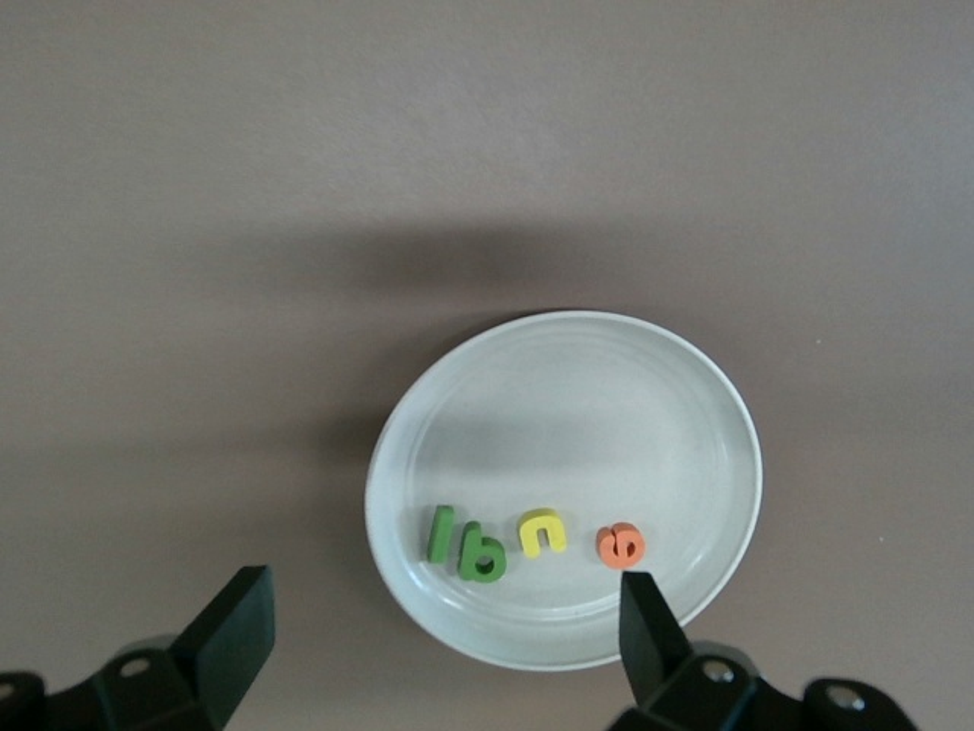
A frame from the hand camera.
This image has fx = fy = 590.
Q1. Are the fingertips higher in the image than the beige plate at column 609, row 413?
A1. No.

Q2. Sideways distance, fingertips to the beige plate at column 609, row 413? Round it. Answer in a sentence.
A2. For the fingers to line up with the beige plate, the hand should shift 0.07 m to the right.

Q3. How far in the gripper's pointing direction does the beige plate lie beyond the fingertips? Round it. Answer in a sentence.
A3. Measured along the approach axis, the fingertips are short of the beige plate by 0.14 m.

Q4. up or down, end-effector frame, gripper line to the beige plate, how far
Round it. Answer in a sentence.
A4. For the arm to point straight at the beige plate, its up/down shift in the gripper's own frame is 0.02 m up.

